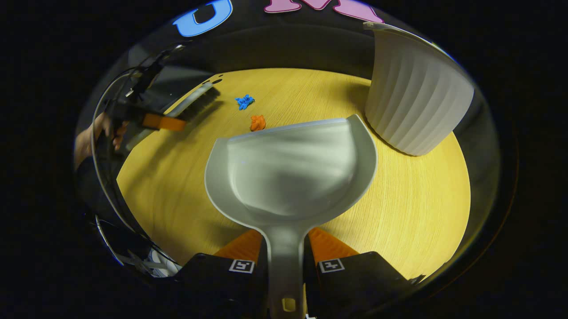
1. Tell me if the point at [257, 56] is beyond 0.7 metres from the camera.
No.
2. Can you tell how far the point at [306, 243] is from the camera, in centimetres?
It's about 9.2 centimetres away.
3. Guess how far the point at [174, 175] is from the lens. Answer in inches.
The depth is 8.9 inches.
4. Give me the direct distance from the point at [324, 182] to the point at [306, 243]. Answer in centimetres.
~8.1 centimetres
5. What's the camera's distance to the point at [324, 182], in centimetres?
Estimated at 15.3 centimetres.
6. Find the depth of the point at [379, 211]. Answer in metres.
That's 0.152 metres.
